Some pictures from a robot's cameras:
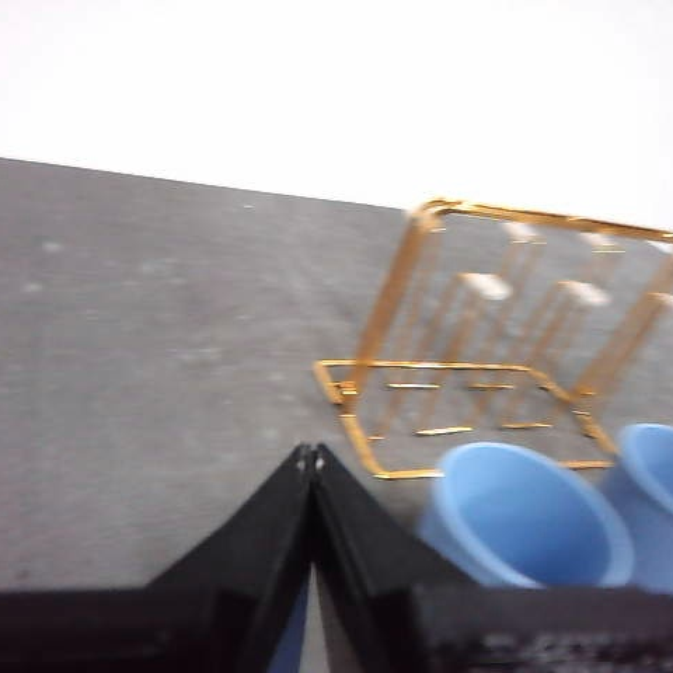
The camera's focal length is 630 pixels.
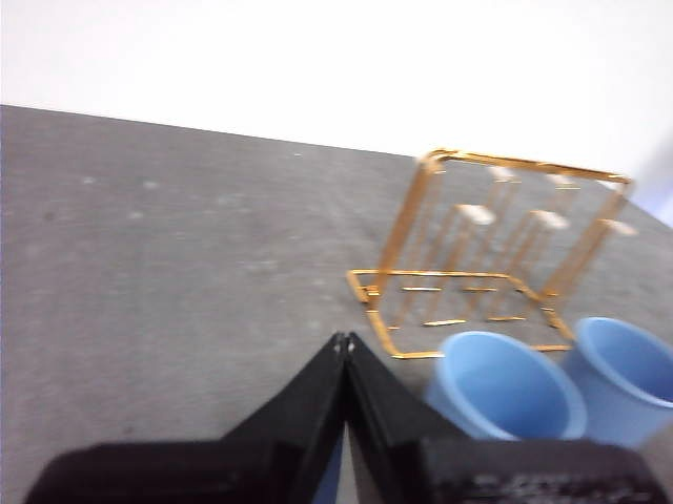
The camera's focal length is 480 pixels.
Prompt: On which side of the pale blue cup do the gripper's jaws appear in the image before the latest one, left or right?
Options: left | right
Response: left

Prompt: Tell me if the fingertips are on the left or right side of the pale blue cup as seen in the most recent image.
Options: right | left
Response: left

